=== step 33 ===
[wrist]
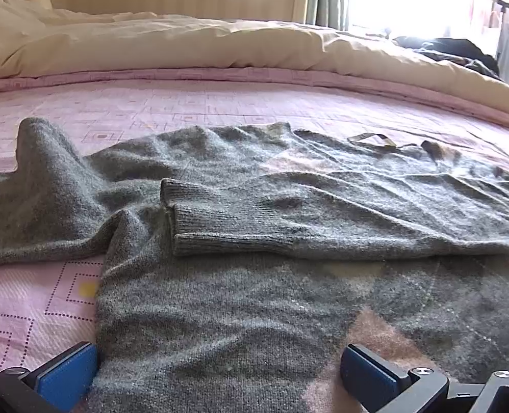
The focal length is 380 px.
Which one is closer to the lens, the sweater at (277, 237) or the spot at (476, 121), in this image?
The sweater at (277, 237)
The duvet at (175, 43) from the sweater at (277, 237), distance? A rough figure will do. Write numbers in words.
Fifty-seven centimetres
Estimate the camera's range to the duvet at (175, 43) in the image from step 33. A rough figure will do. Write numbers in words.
Sixty-four centimetres
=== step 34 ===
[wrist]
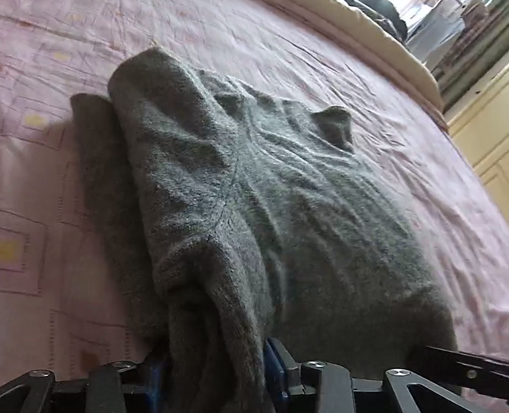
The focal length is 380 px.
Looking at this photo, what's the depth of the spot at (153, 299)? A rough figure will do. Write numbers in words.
Fourteen centimetres
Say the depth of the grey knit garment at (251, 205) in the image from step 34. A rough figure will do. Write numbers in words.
Sixteen centimetres
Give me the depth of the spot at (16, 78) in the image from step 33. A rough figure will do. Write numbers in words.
Sixty centimetres
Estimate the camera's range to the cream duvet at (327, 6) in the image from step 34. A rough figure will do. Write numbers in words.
Eighty-four centimetres
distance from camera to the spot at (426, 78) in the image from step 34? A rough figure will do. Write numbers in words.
One hundred eight centimetres
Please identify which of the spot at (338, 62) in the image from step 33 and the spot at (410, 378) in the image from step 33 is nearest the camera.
The spot at (410, 378) in the image from step 33
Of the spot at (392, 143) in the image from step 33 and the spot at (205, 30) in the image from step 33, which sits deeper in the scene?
The spot at (205, 30) in the image from step 33
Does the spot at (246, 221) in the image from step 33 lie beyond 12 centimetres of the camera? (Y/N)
Y
